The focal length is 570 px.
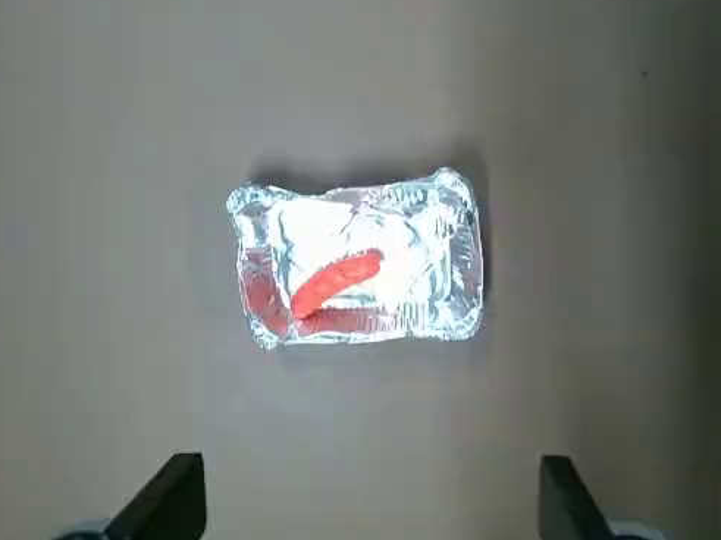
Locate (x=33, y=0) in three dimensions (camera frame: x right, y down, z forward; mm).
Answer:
(-301, -249, 553)

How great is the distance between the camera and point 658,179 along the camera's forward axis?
523mm

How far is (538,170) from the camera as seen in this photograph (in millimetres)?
533

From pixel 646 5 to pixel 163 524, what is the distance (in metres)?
0.565

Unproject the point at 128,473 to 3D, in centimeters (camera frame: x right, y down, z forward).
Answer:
(-25.1, 22.1, 63.3)

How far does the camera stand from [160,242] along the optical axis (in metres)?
0.583

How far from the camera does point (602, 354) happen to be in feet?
1.826

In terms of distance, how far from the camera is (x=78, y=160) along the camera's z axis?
576 millimetres

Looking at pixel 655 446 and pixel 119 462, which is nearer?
pixel 655 446

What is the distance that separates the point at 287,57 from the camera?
1.768 ft

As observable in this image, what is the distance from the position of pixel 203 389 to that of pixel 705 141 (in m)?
0.556

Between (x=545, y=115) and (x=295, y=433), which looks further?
(x=295, y=433)

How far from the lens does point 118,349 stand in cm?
60.9

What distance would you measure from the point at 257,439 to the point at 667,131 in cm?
51.4

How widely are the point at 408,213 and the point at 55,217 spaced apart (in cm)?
35.2

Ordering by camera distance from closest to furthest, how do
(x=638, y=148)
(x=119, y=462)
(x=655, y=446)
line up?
(x=638, y=148)
(x=655, y=446)
(x=119, y=462)

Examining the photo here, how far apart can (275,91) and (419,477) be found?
1.372 feet

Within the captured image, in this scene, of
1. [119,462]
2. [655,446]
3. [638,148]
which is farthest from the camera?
[119,462]

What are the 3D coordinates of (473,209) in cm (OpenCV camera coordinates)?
(10.3, -5.5, 51.0)

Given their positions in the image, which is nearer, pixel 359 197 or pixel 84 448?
pixel 359 197

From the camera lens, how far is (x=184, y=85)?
553 mm

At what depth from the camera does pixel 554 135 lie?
0.527 m

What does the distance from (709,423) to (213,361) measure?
1.698ft
